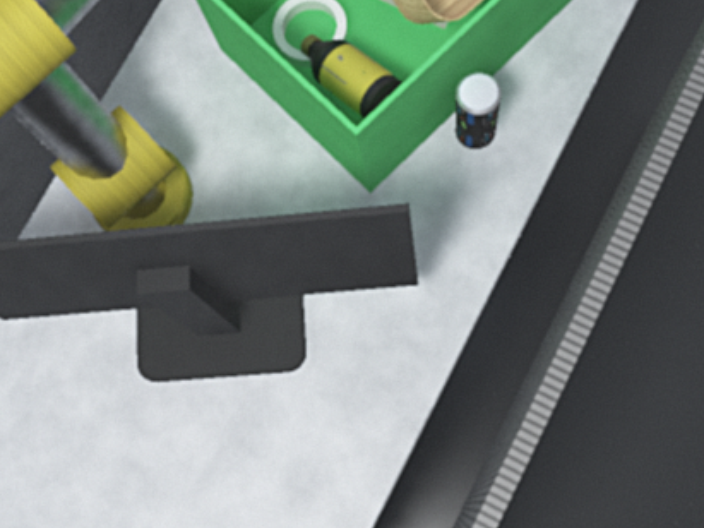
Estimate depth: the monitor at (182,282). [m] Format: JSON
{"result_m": 1.03}
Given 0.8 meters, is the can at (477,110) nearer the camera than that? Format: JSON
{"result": false}
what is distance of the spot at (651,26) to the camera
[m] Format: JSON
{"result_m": 2.26}
